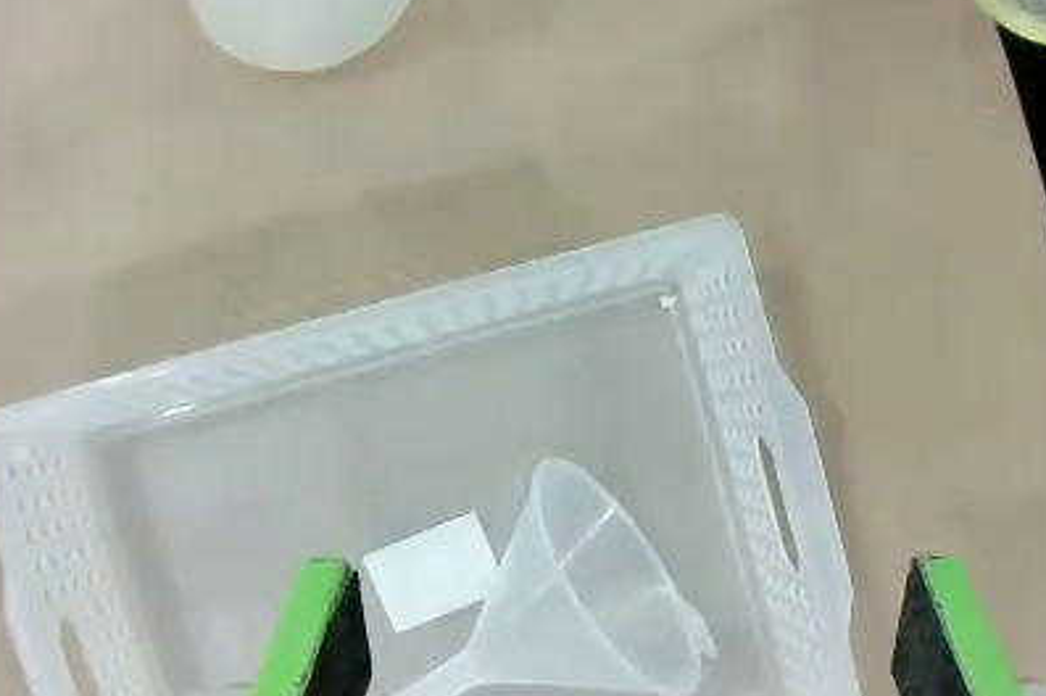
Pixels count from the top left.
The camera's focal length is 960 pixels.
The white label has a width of 3.5 cm.
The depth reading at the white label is 38.2 cm.
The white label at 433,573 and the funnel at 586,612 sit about 6.6 cm from each other.
